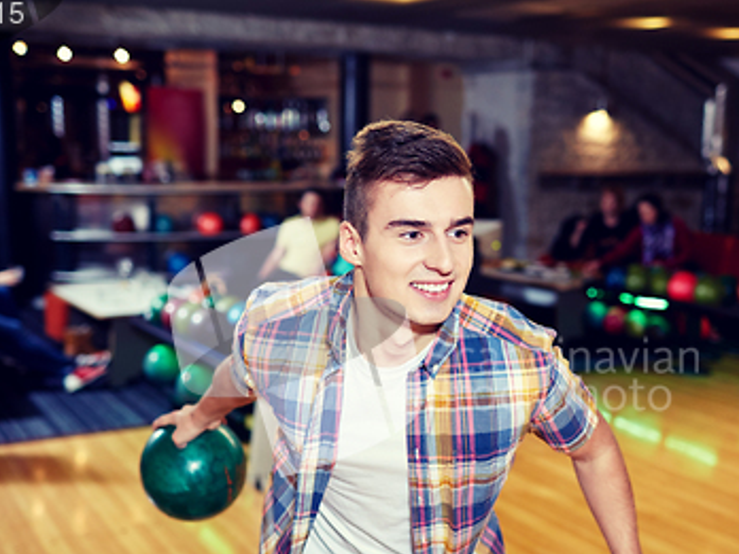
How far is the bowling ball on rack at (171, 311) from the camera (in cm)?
493.0
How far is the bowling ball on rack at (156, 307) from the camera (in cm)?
525.0
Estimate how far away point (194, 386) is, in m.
3.55
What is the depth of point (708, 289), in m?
6.13
